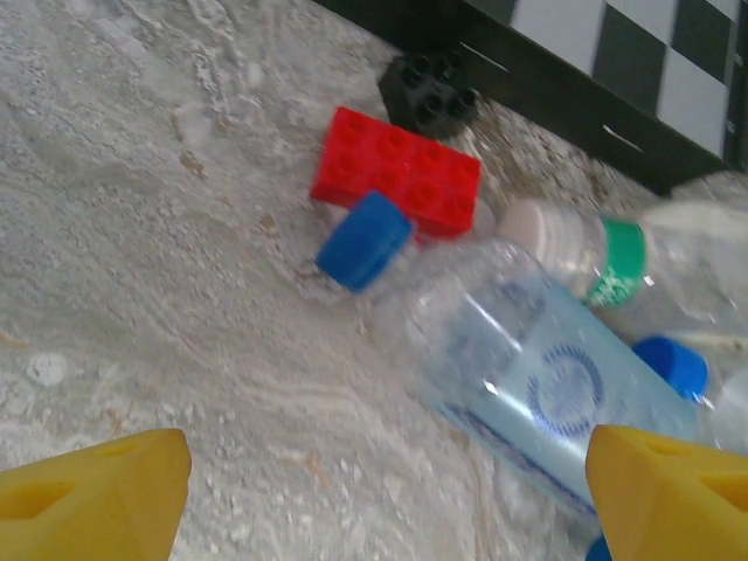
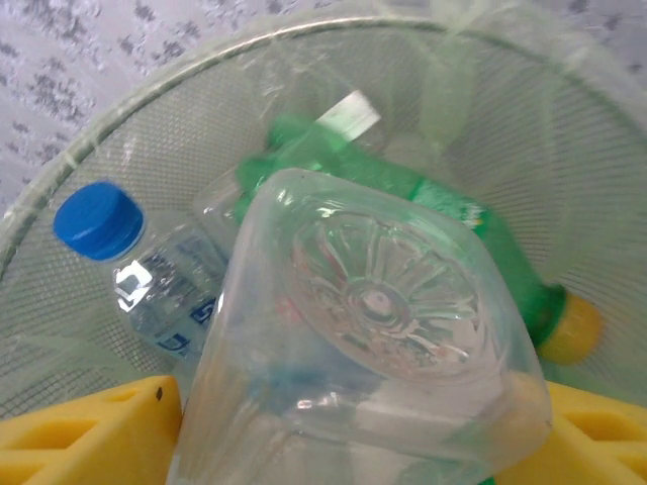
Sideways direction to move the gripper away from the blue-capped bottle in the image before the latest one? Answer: Left
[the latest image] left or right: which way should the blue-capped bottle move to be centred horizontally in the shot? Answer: Right
